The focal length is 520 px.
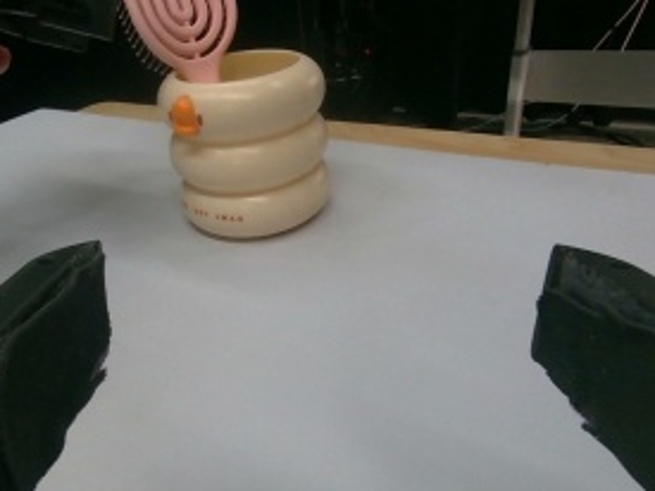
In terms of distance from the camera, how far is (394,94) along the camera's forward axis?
6.734 feet

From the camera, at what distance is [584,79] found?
1.551 metres

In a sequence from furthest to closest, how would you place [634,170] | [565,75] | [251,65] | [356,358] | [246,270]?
[565,75] → [634,170] → [251,65] → [246,270] → [356,358]

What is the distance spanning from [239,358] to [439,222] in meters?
0.158

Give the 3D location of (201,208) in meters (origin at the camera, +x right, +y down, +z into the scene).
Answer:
(-0.079, -0.023, 0.317)

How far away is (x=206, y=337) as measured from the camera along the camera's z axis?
9.94 inches

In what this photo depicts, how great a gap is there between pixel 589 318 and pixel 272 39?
5.068 feet

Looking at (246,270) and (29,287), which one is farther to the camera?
(246,270)

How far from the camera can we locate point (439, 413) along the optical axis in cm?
21.0

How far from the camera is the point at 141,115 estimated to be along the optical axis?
61.6 centimetres

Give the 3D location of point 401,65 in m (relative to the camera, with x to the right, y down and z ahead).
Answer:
(0.266, -0.664, 1.946)

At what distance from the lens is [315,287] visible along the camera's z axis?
11.14 inches

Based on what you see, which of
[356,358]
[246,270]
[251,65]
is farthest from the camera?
[251,65]

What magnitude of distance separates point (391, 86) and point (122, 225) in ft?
6.023

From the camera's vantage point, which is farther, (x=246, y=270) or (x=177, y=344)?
(x=246, y=270)

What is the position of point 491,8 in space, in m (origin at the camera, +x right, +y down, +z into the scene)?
(0.528, -0.772, 1.743)

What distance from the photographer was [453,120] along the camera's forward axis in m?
1.740

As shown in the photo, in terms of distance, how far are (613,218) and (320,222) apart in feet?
0.567

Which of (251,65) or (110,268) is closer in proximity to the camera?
(110,268)

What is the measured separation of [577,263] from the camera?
86 millimetres

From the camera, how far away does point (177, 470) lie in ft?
0.625

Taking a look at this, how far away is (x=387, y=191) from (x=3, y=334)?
325mm

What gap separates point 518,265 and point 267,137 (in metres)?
0.153
